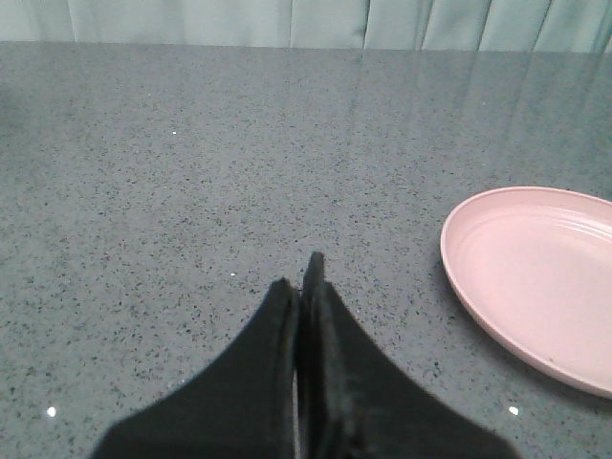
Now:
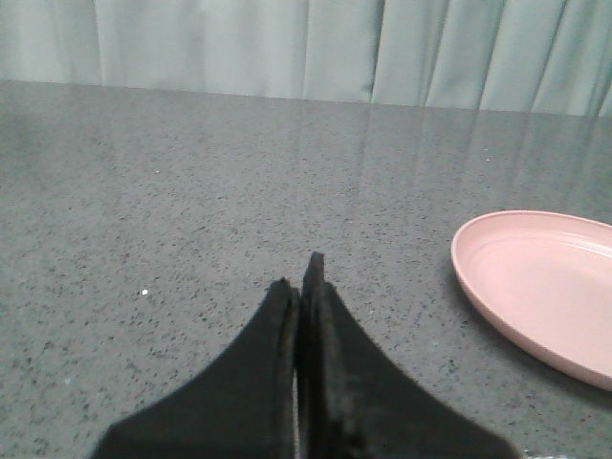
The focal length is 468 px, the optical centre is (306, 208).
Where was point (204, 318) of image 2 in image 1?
[188, 330]
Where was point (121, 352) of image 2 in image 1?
[105, 374]
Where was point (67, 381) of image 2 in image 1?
[51, 411]
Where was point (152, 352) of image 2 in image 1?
[136, 372]
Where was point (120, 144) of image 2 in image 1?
[95, 119]
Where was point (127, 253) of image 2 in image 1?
[107, 256]
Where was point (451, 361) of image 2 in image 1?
[436, 364]
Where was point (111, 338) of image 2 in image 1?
[94, 358]
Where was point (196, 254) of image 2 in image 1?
[179, 253]
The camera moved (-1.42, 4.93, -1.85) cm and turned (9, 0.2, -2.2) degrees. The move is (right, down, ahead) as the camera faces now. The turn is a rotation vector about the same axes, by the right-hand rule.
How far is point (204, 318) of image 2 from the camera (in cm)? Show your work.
In image 1: (188, 330)
Lens distortion: small
With the camera's turn undone = (188, 330) rotated by (-9, -0.2, 2.2) degrees = (173, 408)
Parallax in y = 408 - 318 = 90 px
Pixels from centre = 408 - 208 = 200 px
Depth = (focal length * move down - pixels from centre * move ahead) / parallax = (468 * 4.93 - 200 * (-1.85)) / 90 = (2307.24 - (-370)) / 90 = 2677.24 / 90 = 29.7 cm
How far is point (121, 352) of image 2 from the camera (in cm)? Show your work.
In image 1: (105, 374)
Lens distortion: small
With the camera's turn undone = (105, 374) rotated by (-9, -0.2, 2.2) degrees = (80, 454)
Parallax in y = 454 - 352 = 102 px
Pixels from centre = 454 - 208 = 246 px
Depth = (focal length * move down - pixels from centre * move ahead) / parallax = (468 * 4.93 - 246 * (-1.85)) / 102 = (2307.24 - (-455.1)) / 102 = 2762.34 / 102 = 27.1 cm
